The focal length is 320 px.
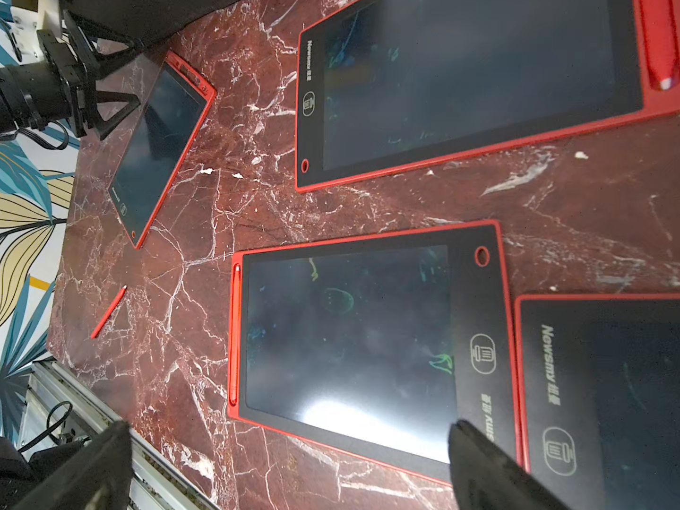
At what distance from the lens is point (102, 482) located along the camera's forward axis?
0.072 m

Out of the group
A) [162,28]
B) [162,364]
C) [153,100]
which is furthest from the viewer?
[153,100]

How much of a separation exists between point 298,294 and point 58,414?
48.9cm

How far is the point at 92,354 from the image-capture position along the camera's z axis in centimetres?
42.8

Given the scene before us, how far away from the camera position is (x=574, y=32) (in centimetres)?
19.8

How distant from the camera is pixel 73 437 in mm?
401

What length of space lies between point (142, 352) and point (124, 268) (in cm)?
12.1

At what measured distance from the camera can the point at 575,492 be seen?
0.175 meters

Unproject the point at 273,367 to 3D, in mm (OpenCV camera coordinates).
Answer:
(-58, 89, 265)

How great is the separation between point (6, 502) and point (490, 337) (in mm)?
481

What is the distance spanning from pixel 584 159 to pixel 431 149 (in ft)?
0.257

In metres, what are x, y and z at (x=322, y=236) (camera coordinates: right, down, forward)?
(-0.017, -0.015, 0.262)

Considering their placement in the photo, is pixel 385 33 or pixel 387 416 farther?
pixel 385 33

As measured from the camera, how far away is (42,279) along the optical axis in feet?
1.786

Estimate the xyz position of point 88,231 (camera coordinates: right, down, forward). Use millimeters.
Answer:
(-432, -37, 481)

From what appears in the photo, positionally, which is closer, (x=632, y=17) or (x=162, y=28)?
(x=632, y=17)

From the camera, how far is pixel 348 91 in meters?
0.262

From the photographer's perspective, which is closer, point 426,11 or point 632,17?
point 632,17

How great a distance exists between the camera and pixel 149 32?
38.6 cm

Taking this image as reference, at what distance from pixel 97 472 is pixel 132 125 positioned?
20.17 inches

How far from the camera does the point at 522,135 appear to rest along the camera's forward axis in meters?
0.204

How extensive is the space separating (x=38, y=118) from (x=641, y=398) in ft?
1.701

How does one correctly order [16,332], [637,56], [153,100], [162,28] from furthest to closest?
1. [16,332]
2. [153,100]
3. [162,28]
4. [637,56]
